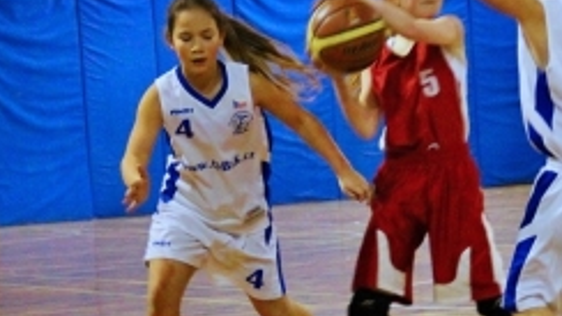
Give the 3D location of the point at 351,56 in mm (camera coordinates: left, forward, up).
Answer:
(-215, 6047, 311)

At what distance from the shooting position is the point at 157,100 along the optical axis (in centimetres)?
594

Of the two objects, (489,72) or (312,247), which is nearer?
(312,247)

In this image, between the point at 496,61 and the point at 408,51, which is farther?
the point at 496,61

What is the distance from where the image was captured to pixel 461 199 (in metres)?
5.78

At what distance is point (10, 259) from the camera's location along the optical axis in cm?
1595

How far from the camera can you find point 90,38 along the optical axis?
23.0 m

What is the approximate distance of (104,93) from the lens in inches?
908

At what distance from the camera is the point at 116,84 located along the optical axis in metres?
23.1

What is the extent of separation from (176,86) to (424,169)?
79cm

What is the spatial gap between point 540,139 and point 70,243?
496 inches

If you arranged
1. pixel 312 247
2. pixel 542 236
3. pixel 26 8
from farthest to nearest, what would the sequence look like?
pixel 26 8 > pixel 312 247 > pixel 542 236

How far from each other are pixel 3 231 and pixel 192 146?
15434 mm

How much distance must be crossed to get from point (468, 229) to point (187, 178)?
856 mm

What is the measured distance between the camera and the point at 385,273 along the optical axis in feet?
18.8

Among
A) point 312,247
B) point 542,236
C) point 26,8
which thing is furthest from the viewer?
point 26,8

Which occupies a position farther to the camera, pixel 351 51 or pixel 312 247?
pixel 312 247

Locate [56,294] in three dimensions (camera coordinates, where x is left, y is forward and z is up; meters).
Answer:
(1.35, 11.96, -0.82)

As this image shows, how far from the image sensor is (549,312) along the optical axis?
5.36 metres

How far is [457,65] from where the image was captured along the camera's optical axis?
19.4 ft

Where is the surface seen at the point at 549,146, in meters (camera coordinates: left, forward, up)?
(-0.74, 5.45, 0.03)

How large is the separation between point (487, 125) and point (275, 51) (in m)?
18.8

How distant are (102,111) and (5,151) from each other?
47.9 inches
